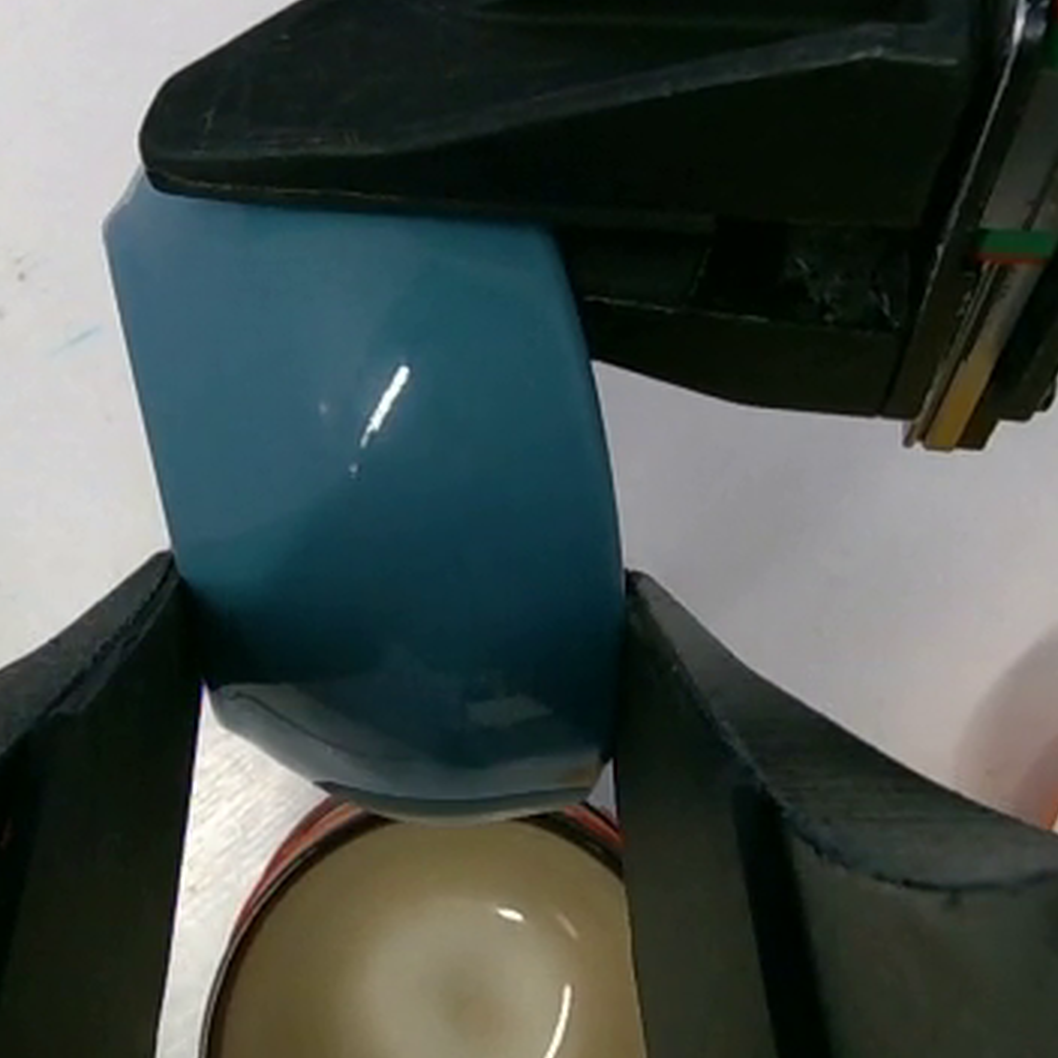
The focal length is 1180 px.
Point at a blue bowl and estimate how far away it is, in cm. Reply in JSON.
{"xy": [365, 386], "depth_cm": 11.9}
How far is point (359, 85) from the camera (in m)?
0.120
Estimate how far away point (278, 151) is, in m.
0.118
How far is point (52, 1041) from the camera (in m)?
0.089
